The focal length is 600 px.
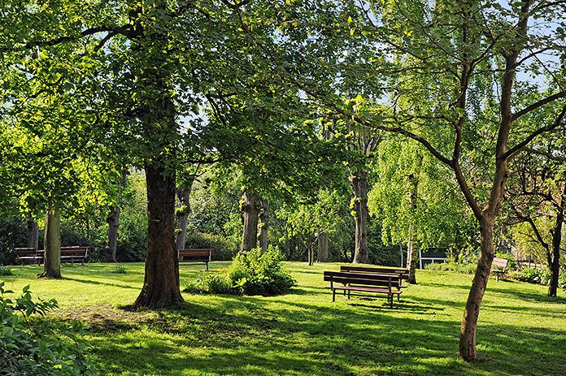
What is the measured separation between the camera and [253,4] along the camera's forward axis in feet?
34.0

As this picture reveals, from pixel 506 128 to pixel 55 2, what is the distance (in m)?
8.40

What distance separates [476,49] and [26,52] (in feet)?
28.5

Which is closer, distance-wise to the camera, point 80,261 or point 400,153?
point 400,153

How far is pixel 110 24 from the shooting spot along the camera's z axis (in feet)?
40.6

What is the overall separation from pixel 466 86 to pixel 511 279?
20923 mm

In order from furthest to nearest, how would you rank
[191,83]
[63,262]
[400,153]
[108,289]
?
1. [63,262]
2. [400,153]
3. [108,289]
4. [191,83]

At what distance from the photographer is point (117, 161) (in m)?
10.4

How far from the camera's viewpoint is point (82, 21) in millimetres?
12126

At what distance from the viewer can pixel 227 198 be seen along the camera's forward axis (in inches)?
1554

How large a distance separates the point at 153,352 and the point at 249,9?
20.1 ft

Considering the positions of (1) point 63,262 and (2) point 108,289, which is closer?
(2) point 108,289

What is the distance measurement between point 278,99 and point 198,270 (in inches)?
678

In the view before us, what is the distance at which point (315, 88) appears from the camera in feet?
27.8

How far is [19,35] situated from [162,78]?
8.54 feet

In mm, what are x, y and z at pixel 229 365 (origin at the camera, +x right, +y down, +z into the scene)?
(-838, 2774, 9359)

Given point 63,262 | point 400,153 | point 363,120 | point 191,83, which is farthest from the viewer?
point 63,262

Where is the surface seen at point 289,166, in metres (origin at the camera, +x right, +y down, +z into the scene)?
(0.13, -0.43, 11.74)

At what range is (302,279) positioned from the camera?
2166 cm

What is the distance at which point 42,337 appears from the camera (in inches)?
159

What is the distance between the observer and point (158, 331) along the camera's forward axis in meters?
11.4

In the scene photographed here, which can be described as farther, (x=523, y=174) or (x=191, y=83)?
(x=523, y=174)

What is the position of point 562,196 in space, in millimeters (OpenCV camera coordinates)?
(8257, 229, 18479)
